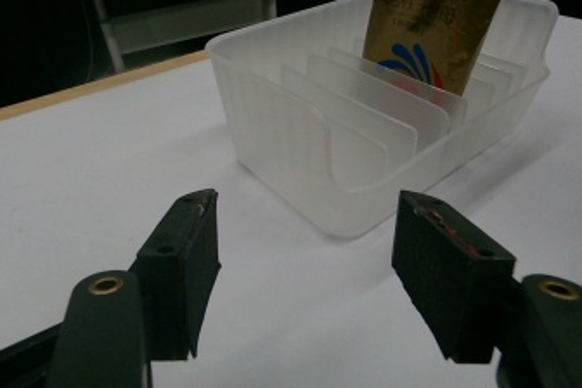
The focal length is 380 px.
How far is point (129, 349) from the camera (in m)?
0.06
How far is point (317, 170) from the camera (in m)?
0.21
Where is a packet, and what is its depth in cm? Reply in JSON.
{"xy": [430, 23], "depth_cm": 24.6}
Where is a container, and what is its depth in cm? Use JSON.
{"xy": [394, 127], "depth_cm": 23.2}
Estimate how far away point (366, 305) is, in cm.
20.6
